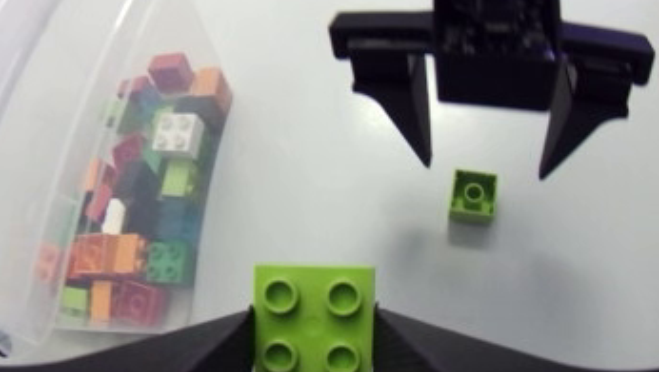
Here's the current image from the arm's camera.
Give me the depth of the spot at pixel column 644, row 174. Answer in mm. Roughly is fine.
about 281 mm
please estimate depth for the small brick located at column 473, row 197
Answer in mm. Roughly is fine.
about 294 mm
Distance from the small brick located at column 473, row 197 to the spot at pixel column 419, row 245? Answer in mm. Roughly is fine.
about 51 mm
